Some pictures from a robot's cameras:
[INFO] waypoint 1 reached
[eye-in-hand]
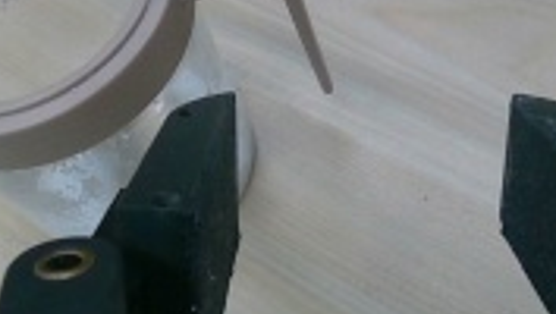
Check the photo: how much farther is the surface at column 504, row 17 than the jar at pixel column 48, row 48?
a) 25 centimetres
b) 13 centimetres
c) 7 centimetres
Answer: c
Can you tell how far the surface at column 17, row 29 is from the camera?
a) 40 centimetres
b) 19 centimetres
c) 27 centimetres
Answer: b
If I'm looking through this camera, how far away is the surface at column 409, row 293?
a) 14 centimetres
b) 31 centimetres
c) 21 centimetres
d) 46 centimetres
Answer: c
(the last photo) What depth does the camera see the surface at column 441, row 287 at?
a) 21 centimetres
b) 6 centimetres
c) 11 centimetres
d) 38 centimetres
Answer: a
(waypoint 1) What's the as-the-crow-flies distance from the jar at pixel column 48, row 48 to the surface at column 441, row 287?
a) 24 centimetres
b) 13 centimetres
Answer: b
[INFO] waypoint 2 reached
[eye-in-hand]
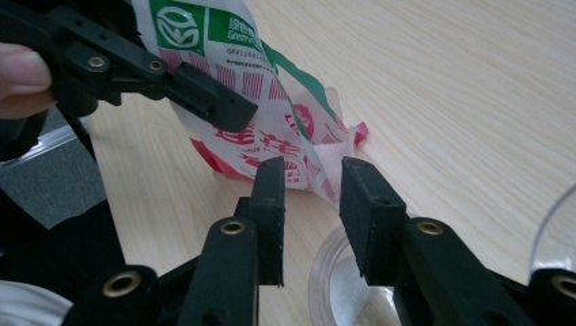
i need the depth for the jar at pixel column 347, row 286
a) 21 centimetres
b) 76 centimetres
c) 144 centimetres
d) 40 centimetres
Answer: a
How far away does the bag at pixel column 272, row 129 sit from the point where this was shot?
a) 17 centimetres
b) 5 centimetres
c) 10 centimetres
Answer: a
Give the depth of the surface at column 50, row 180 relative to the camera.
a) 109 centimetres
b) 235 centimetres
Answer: a
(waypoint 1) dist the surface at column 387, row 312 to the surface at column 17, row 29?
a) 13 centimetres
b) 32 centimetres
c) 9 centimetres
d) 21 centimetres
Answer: a
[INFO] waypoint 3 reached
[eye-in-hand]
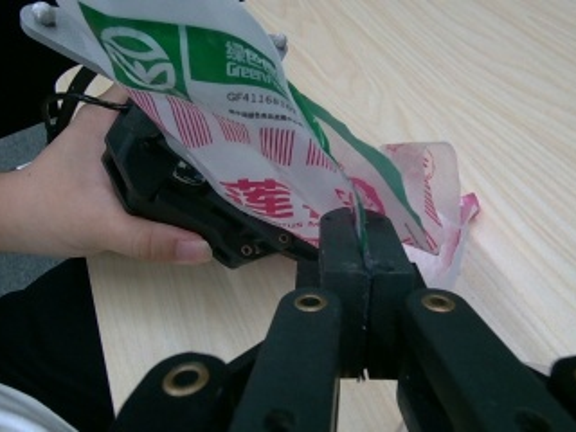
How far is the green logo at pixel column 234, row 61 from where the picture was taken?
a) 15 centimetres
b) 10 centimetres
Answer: b
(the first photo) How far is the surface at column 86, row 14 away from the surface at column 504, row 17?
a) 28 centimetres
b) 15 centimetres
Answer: b
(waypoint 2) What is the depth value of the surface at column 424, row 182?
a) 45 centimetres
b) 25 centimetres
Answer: b
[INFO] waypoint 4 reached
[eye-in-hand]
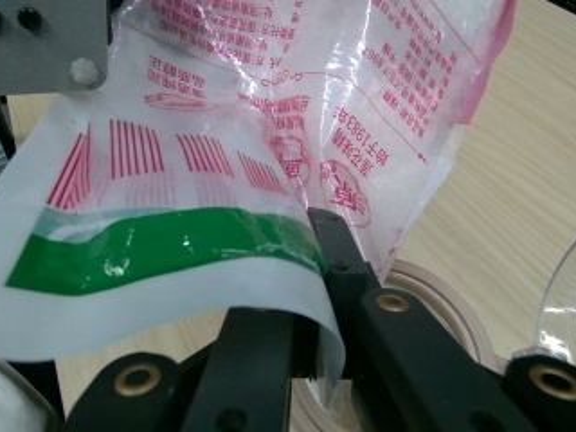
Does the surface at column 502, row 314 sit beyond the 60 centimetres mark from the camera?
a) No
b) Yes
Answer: a
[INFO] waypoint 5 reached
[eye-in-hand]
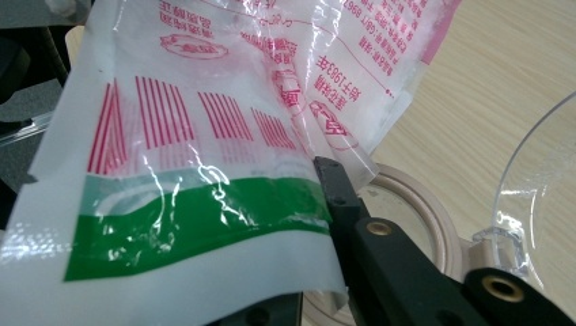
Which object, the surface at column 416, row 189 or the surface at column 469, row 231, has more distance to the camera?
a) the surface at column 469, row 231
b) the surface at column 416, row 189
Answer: a
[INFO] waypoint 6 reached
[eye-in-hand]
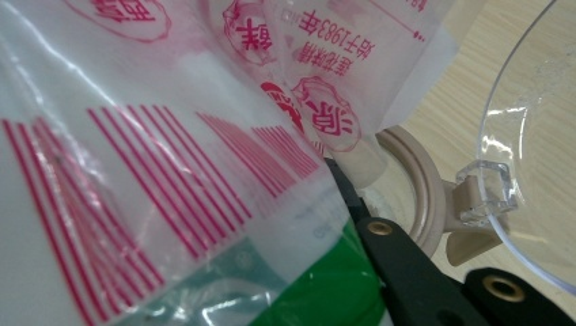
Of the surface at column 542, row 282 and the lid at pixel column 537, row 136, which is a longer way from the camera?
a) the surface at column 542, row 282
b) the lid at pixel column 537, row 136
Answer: b
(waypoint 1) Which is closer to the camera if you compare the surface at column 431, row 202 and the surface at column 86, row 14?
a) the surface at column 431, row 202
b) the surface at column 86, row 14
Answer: b
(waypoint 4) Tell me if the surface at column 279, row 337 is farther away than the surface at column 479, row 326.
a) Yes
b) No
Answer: b
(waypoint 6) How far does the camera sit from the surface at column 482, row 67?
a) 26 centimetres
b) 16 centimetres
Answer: a
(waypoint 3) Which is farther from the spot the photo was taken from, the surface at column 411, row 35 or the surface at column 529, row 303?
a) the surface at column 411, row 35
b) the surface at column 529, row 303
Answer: a
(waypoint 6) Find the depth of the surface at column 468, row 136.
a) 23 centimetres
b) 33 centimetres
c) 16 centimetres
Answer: a
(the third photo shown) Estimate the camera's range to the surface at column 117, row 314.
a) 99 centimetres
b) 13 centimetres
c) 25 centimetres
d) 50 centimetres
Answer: c
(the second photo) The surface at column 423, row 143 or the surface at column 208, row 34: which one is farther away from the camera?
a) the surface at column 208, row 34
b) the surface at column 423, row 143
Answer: b
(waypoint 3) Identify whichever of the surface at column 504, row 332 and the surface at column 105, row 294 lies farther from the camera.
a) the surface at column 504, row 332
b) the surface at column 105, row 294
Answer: b
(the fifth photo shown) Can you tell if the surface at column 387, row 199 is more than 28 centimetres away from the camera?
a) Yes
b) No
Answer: b
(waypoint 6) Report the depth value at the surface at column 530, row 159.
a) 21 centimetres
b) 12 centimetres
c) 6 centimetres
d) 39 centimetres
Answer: a
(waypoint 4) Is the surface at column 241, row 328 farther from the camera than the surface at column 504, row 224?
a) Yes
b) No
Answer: b
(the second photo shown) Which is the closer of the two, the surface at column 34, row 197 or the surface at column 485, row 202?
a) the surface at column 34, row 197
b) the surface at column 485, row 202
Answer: b
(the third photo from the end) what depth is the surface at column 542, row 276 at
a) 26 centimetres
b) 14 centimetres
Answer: a
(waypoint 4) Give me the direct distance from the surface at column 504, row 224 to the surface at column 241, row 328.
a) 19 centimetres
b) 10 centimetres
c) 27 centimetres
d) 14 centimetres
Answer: c
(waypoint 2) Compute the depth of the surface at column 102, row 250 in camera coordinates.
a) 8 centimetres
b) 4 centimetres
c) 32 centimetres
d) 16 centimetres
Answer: c
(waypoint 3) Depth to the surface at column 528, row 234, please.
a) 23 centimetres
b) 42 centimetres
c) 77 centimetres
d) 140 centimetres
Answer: a
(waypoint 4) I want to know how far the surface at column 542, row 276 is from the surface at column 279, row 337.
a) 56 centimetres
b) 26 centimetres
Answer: b
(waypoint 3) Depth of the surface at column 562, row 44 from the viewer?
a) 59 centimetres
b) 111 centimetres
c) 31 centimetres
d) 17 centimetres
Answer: c
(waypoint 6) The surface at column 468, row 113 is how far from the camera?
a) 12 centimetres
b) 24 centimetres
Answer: b
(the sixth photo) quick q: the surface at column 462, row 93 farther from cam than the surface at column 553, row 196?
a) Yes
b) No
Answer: a
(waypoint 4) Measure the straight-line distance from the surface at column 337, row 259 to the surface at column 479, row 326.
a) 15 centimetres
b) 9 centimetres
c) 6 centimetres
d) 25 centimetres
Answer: b
